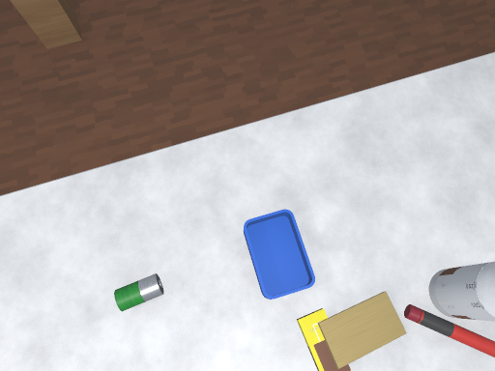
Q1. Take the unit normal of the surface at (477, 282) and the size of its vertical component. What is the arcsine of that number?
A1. roughly 0 degrees

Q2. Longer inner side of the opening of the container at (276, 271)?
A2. roughly 3.5 inches

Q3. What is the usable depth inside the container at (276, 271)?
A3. roughly 0.8 inches

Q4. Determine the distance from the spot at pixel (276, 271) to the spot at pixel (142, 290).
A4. roughly 6.2 inches

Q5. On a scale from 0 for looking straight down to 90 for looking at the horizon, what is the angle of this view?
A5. roughly 17 degrees

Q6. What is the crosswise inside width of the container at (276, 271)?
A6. roughly 2.2 inches

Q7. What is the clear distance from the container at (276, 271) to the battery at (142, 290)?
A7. roughly 4.4 inches

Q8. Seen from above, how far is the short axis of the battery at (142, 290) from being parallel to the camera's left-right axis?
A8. roughly 64 degrees

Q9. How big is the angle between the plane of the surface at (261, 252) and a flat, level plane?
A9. roughly 0 degrees

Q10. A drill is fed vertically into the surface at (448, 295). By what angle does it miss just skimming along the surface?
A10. roughly 0 degrees

